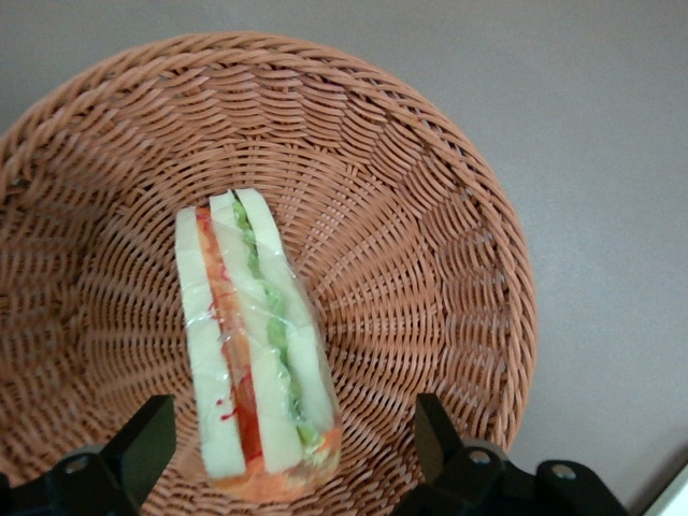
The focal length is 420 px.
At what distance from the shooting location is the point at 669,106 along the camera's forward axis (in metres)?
0.253

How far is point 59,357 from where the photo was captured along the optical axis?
0.784 ft

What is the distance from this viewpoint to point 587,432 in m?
0.277

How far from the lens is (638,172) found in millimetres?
257

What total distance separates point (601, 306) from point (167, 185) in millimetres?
277

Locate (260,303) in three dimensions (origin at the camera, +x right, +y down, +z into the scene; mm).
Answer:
(-35, 16, 168)

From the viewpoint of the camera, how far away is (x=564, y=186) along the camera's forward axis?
0.257 meters

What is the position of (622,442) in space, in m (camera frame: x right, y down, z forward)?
(0.186, 0.120, 0.279)

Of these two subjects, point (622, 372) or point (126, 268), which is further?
point (622, 372)

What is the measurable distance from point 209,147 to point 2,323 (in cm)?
13.9

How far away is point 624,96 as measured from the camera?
25.2 cm

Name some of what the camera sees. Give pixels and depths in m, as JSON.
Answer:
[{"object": "sandwich", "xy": [252, 344], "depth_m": 0.157}, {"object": "basket", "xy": [431, 215], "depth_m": 0.234}]

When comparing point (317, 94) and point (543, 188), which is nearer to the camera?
point (317, 94)

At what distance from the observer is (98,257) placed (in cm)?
23.9

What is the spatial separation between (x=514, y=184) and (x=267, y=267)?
0.535ft

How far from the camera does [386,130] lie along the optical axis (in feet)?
0.693

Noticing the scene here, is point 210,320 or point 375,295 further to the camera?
point 375,295

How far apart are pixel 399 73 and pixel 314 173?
0.079 meters
